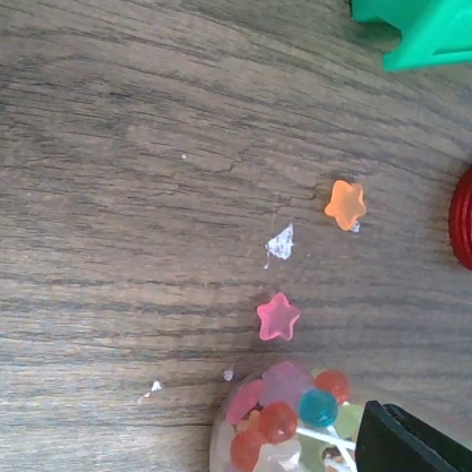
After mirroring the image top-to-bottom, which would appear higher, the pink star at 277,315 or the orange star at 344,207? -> the pink star
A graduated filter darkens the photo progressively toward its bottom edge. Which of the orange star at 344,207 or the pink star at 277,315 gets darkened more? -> the pink star
